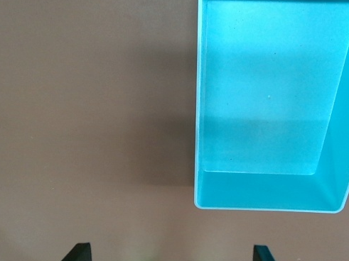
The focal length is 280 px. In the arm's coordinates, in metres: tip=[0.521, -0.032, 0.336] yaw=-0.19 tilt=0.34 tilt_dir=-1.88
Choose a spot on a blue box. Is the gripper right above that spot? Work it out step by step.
Blue box: pixel (348, 122)
Where the gripper would land: (192, 100)
Offset right in the picture ≈ 0.242 m
Offset up in the picture ≈ -0.020 m
Picture right, in the arm's axes = (cos(yaw), sin(yaw)) = (cos(-0.19), sin(-0.19)) = (0.982, -0.189)
Picture up, in the arm's axes = (-sin(yaw), cos(yaw)) = (0.189, 0.982)
Move = offset right · picture right + offset up · picture up = 0.242 · (0.982, -0.189) + (-0.020) · (0.189, 0.982) = (0.234, -0.065) m
Goal = tip + move = (0.521, -0.032) + (0.234, -0.065) = (0.755, -0.097) m
Distance to move = √(0.234² + (-0.065)²) = 0.243 m
Lined up (within 0.02 m)? 0.243 ≥ 0.02, so no
